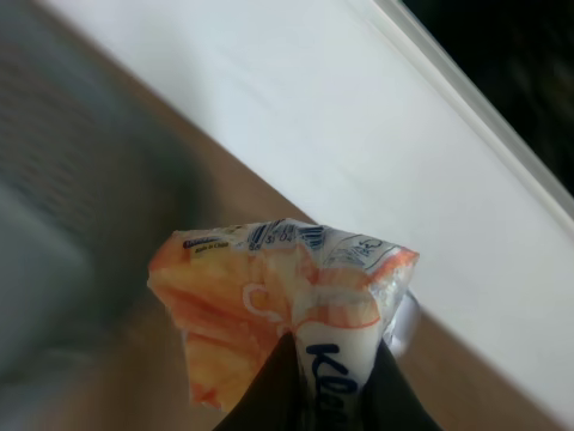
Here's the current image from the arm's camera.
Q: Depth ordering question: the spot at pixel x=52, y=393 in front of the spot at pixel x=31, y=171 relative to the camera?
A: yes
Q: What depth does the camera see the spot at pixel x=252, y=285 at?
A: 10.2 cm
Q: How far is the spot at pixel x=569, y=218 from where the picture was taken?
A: 57.2 cm
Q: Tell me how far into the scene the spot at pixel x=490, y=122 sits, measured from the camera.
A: 52.5 cm
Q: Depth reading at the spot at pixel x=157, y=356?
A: 53.2 cm
